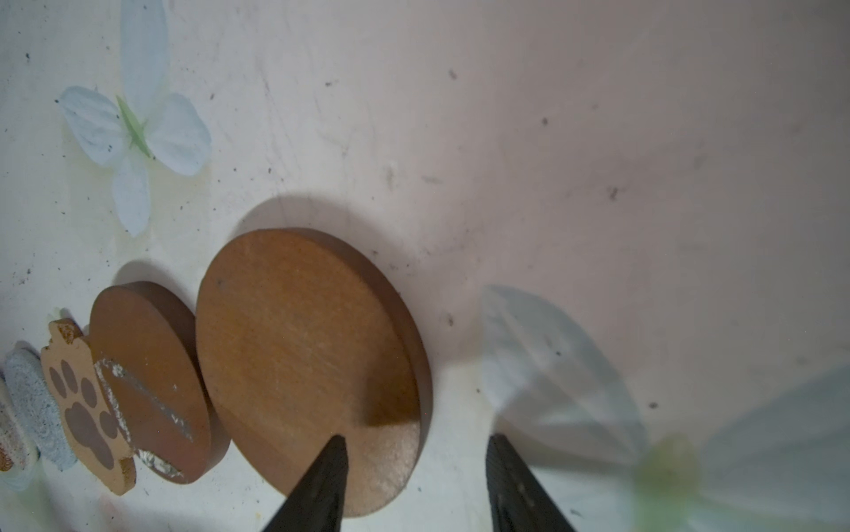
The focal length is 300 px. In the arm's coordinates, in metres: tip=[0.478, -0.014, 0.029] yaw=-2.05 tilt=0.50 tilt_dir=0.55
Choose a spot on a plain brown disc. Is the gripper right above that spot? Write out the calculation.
Plain brown disc: at (311, 351)
Where the gripper would land: (416, 446)
Offset right in the image ≈ -0.042 m
Offset up in the image ≈ 0.024 m
Image right, in the arm's axes = (cos(yaw), sin(yaw)) = (cos(-2.05), sin(-2.05)) = (-0.461, -0.887)
Image up, in the arm's axes = (-sin(yaw), cos(yaw)) = (0.887, -0.461)
Move = offset right × image right + offset up × image up = -0.042 × (-0.461, -0.887) + 0.024 × (0.887, -0.461) = (0.041, 0.026) m
Goal = tip + move = (0.478, -0.014) + (0.041, 0.026) = (0.519, 0.012) m
Distance to move = √(0.041² + 0.026²) = 0.049 m
Lined up (within 0.02 m)? 0.049 ≥ 0.02, so no
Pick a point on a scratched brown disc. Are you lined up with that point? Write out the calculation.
Scratched brown disc: at (143, 322)
Where the gripper would land: (416, 446)
Offset right in the image ≈ -0.150 m
Offset up in the image ≈ 0.019 m
Image right, in the arm's axes = (cos(yaw), sin(yaw)) = (cos(-2.05), sin(-2.05)) = (-0.461, -0.887)
Image up, in the arm's axes = (-sin(yaw), cos(yaw)) = (0.887, -0.461)
Move = offset right × image right + offset up × image up = -0.150 × (-0.461, -0.887) + 0.019 × (0.887, -0.461) = (0.086, 0.124) m
Goal = tip + move = (0.478, -0.014) + (0.086, 0.124) = (0.564, 0.110) m
Distance to move = √(0.086² + 0.124²) = 0.151 m
Lined up (within 0.02 m)? 0.151 ≥ 0.02, so no
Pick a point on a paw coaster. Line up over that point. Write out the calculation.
Paw coaster: at (98, 444)
Where the gripper would land: (416, 446)
Offset right in the image ≈ -0.262 m
Offset up in the image ≈ -0.088 m
Image right, in the arm's axes = (cos(yaw), sin(yaw)) = (cos(-2.05), sin(-2.05)) = (-0.461, -0.887)
Image up, in the arm's axes = (-sin(yaw), cos(yaw)) = (0.887, -0.461)
Move = offset right × image right + offset up × image up = -0.262 × (-0.461, -0.887) + (-0.088) × (0.887, -0.461) = (0.043, 0.273) m
Goal = tip + move = (0.478, -0.014) + (0.043, 0.273) = (0.521, 0.259) m
Distance to move = √(0.043² + 0.273²) = 0.276 m
Already lined up (within 0.02 m)? 0.276 ≥ 0.02, so no
